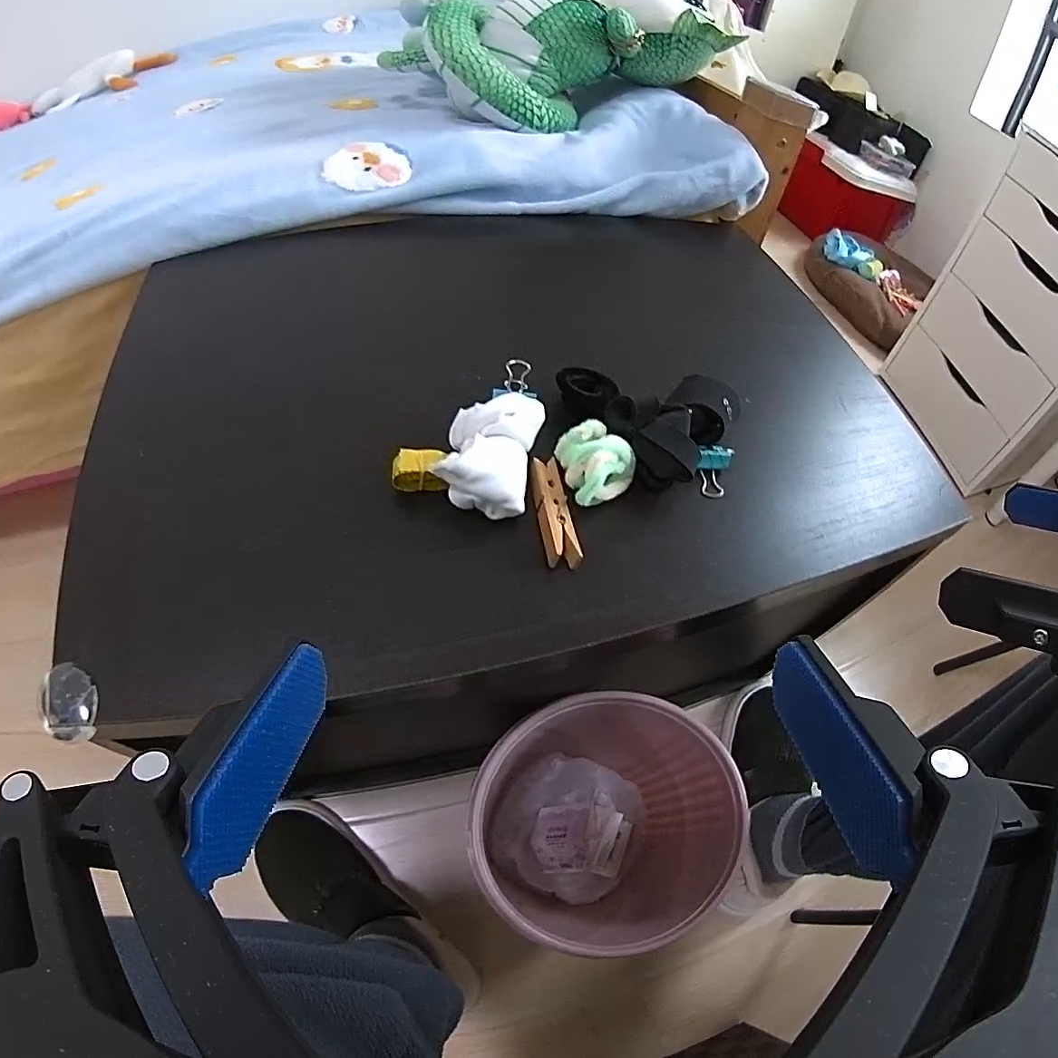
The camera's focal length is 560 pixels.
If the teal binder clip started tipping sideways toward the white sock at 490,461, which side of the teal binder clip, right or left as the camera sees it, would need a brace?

left

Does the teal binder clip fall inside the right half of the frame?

yes

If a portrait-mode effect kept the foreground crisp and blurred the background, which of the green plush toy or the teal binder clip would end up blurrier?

the green plush toy

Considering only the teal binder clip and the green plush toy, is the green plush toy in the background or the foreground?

the background

